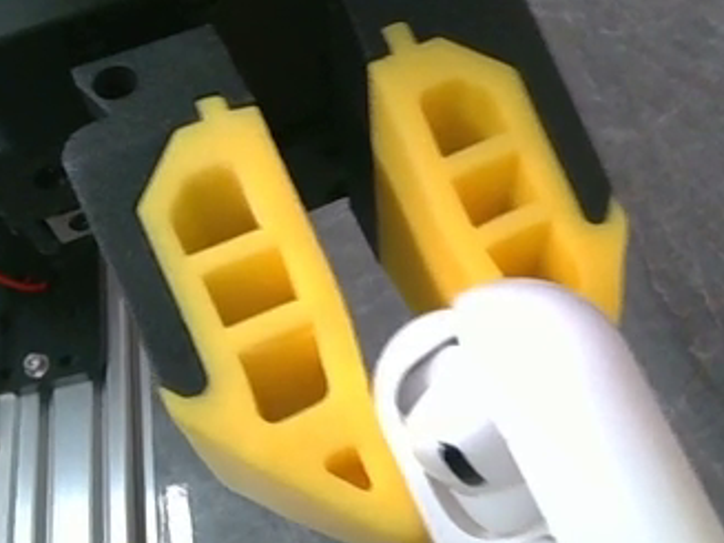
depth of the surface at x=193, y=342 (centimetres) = 11.1
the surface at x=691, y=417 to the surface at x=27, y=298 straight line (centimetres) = 37.1
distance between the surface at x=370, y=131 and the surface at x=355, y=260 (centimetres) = 37.3
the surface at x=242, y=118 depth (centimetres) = 11.6
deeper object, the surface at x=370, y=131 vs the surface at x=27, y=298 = surface at x=27, y=298
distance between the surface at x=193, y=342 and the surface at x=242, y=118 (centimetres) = 3.0
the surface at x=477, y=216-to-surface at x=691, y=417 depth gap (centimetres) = 29.9
